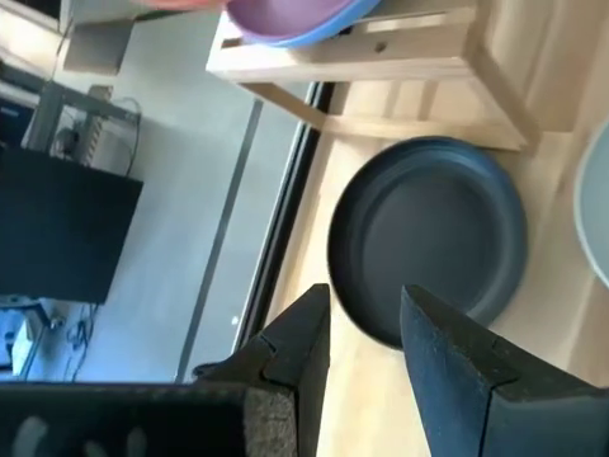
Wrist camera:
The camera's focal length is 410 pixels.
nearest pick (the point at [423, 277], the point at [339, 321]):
point at [423, 277]
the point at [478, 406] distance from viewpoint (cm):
6.1
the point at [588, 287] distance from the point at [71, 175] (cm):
269.4
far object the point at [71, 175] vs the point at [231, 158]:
point at [71, 175]
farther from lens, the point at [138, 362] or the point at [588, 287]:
point at [138, 362]
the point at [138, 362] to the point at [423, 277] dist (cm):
233.3
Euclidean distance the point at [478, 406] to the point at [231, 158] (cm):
211.6
